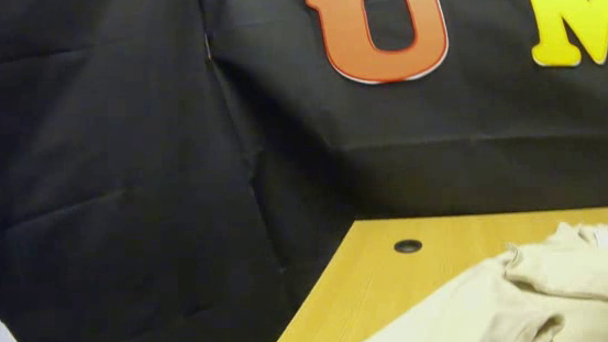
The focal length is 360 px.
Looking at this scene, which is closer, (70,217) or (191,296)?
(70,217)

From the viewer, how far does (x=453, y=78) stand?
2.113ft

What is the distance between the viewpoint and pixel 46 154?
529mm

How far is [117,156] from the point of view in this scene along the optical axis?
0.621 metres

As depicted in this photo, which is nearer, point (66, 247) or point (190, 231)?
point (66, 247)

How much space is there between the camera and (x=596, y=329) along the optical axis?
25.6 centimetres

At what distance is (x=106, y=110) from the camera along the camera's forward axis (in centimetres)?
60.5

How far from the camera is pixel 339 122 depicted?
747mm

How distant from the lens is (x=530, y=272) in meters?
0.388

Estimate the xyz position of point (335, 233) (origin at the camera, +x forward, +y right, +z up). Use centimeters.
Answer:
(82.6, 7.6, -17.0)

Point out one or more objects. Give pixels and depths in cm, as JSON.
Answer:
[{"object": "wooden table", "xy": [374, 279], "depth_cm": 50.5}, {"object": "cream long-sleeved garment", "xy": [606, 334], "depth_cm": 23.7}]

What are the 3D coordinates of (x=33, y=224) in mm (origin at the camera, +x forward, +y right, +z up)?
(504, -503, -89)

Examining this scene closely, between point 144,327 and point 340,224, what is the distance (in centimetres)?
52.3

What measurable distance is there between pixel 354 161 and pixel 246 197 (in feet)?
0.850

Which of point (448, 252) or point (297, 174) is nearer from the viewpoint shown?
point (448, 252)

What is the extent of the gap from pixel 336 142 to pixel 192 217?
0.358 metres

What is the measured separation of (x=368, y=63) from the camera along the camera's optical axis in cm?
70.5

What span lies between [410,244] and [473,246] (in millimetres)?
115
